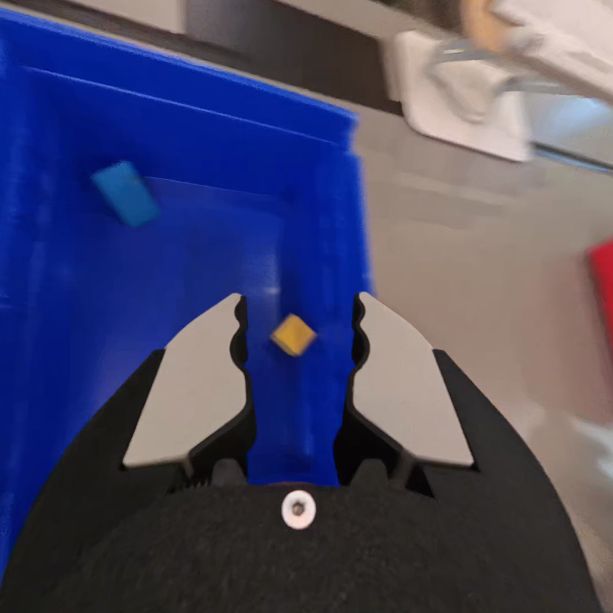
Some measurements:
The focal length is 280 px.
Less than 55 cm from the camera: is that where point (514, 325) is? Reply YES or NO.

YES.

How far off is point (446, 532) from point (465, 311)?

About 345 mm, straight-line.

